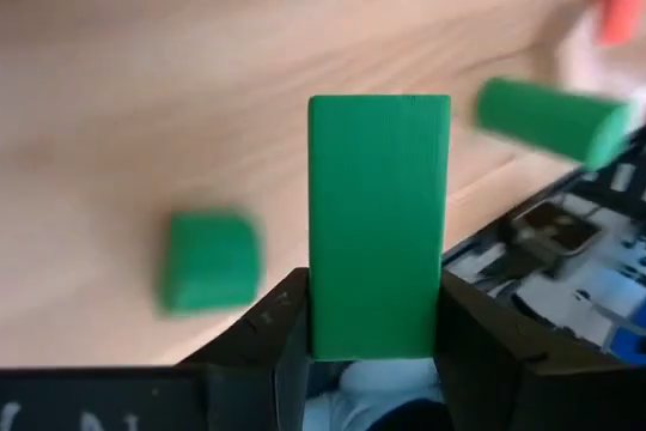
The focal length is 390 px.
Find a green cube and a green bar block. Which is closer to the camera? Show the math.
Green cube: at (211, 258), depth ≈ 13.2 cm
Green bar block: at (375, 216), depth ≈ 8.5 cm
Depths: 8.5 < 13.2
Closer: green bar block
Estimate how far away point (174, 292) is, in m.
0.13
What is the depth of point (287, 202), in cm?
16.0
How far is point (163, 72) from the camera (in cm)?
11.1
